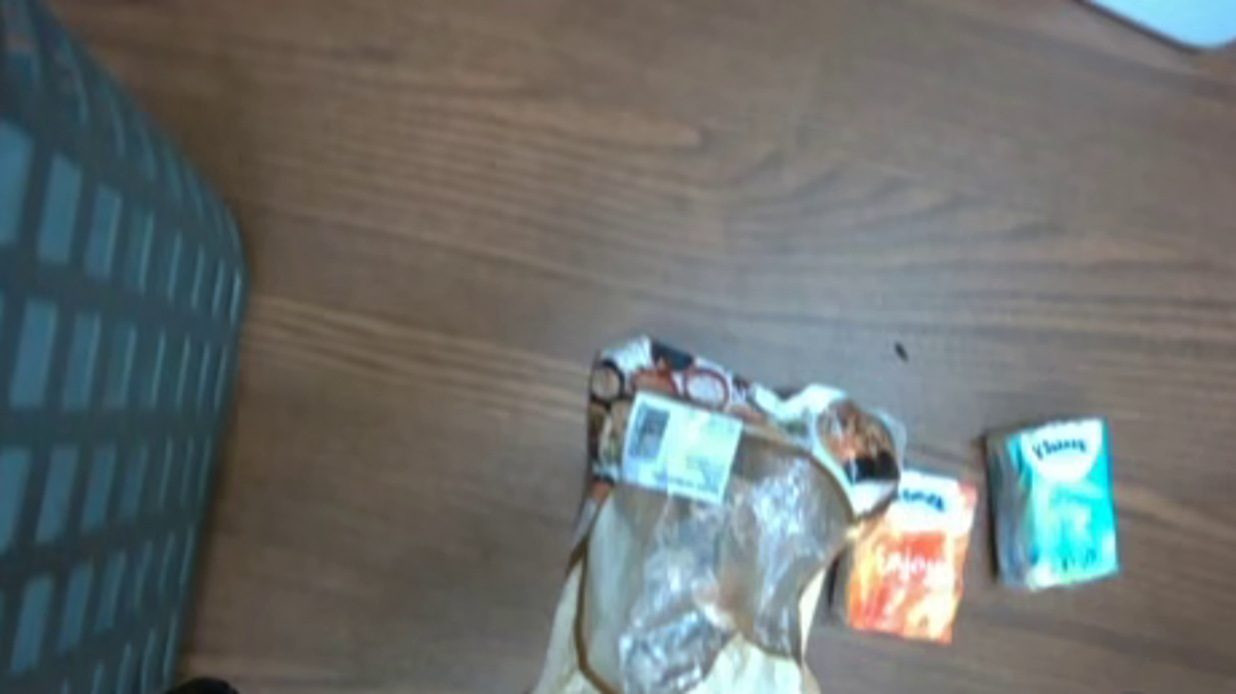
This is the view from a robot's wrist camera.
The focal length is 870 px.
Going by the picture, should the grey slatted basket seen at (28,258) be shifted left or right to make it more off-centre? -> Left
A vertical line starts at the photo's centre and slides sideways. To cross the grey slatted basket seen at (28,258) before reaching a side edge, which way should it slide, right or left? -> Left
